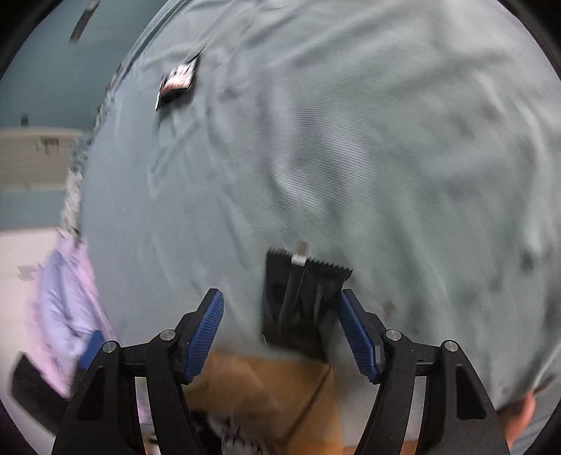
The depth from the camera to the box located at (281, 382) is 11cm.
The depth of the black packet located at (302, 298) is 13cm.
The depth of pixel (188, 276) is 20cm.
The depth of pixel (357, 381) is 12cm.
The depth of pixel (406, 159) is 9cm.
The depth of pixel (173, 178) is 20cm.
